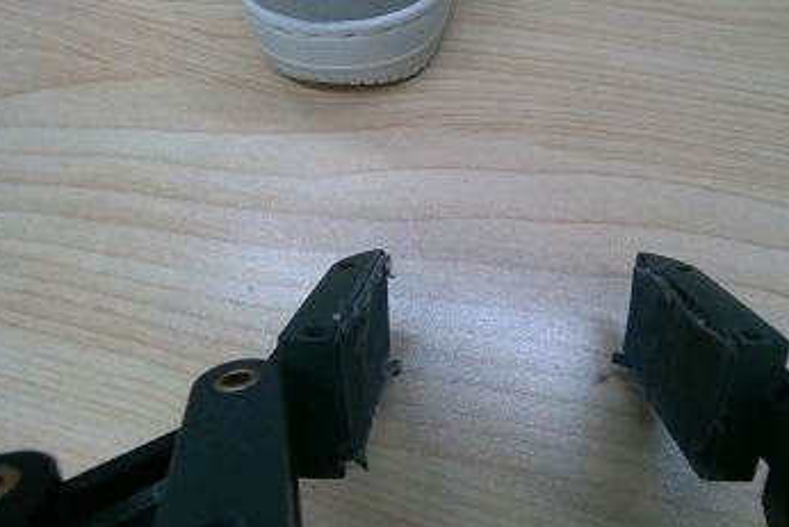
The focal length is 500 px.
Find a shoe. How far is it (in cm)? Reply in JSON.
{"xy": [350, 39], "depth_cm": 13.0}
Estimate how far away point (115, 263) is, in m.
0.118
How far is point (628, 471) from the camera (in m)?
0.097
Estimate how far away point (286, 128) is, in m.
0.140
